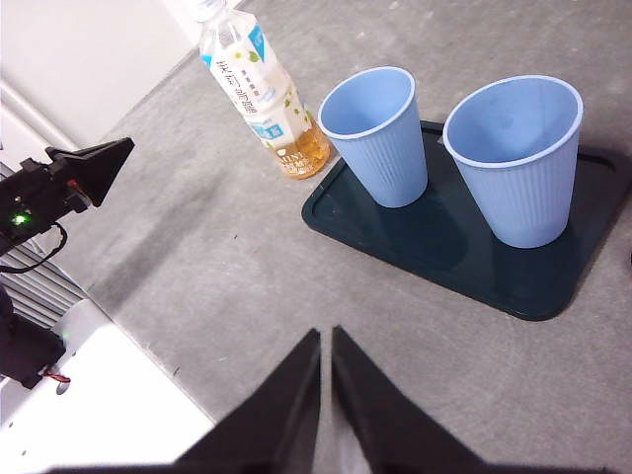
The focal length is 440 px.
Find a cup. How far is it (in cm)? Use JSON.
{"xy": [369, 114], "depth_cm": 40.7}
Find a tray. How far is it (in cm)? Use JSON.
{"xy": [437, 237], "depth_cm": 38.7}
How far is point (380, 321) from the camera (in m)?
0.37
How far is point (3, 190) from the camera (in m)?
0.41
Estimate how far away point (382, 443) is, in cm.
7.0
